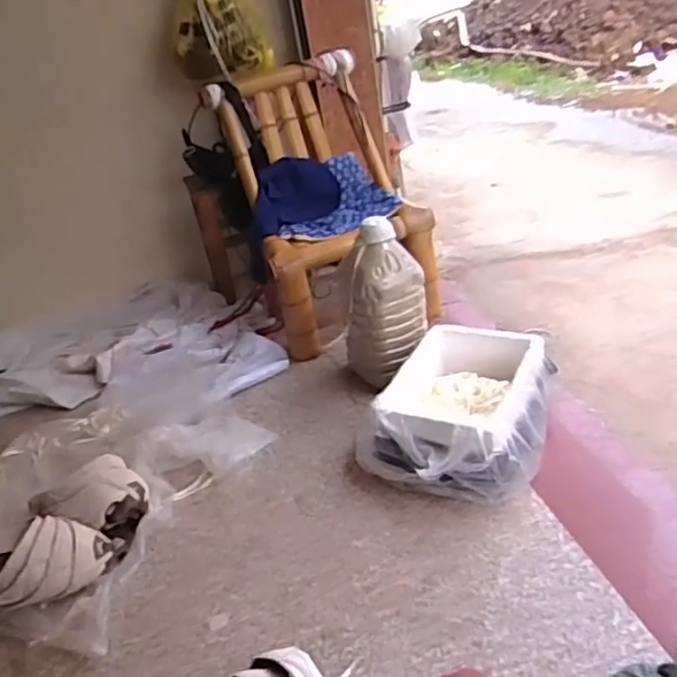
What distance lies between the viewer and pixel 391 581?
1.096 m

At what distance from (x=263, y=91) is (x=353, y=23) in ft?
1.572

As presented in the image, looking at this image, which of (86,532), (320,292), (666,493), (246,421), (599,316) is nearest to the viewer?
(86,532)

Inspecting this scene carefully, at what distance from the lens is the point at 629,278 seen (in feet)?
6.381

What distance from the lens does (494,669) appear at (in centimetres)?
93.0

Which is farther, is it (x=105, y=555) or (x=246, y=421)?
(x=246, y=421)

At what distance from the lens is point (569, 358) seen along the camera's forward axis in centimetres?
166.3

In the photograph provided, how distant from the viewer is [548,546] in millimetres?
1114

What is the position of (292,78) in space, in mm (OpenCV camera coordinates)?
(-132, -733, 1827)

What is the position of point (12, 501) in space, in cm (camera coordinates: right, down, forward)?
(-67.5, 33.7, 128.9)

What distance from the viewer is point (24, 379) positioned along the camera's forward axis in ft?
5.753

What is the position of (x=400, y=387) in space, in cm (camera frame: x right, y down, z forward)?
(12.8, 10.3, 134.2)

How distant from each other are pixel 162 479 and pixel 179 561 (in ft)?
0.770

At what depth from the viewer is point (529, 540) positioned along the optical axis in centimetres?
112.4

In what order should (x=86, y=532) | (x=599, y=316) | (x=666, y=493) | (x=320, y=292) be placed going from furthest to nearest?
(x=320, y=292), (x=599, y=316), (x=666, y=493), (x=86, y=532)

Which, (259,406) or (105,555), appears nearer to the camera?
(105,555)

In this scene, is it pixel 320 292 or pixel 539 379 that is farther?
pixel 320 292

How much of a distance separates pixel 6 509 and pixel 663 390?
1.454m

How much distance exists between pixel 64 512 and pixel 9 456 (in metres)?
0.309

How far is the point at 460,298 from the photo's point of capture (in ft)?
6.489

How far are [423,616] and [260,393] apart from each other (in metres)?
0.757

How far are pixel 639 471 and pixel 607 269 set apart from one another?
0.885 metres

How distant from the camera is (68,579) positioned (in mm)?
1123
